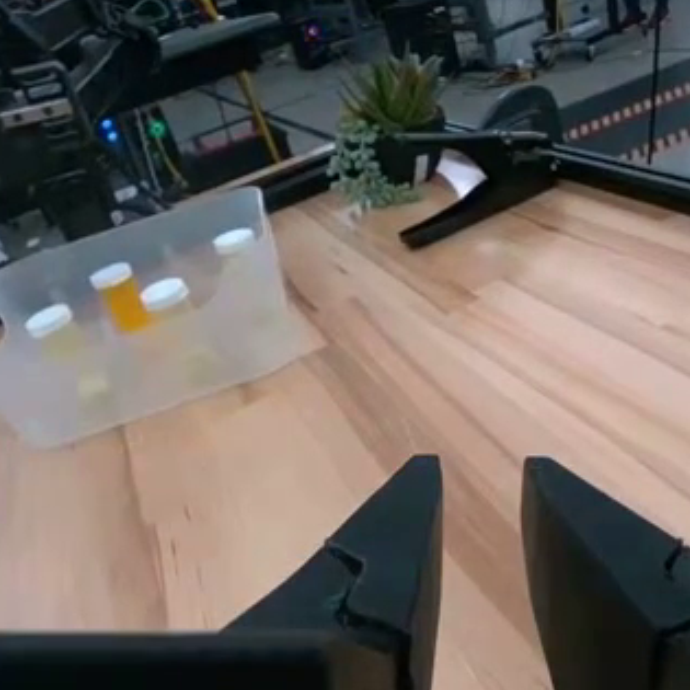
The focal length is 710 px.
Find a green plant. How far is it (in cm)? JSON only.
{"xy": [391, 93], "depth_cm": 63.0}
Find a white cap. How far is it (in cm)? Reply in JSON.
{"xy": [49, 320], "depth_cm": 42.1}
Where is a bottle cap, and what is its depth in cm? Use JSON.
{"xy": [117, 272], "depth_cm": 47.8}
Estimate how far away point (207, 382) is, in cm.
43.7
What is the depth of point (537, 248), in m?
0.503
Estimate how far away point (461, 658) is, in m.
0.245
